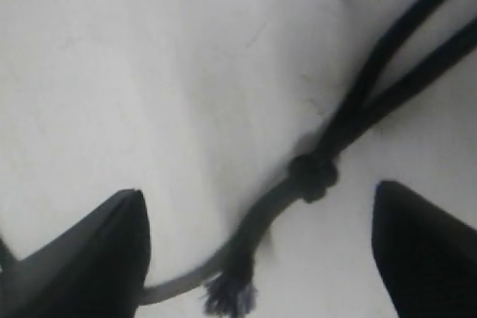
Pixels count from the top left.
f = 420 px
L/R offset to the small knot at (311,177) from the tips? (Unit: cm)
2.0 centimetres right
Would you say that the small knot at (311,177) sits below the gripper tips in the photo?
no
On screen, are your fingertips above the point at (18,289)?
yes
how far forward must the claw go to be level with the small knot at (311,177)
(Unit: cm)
4.7 centimetres
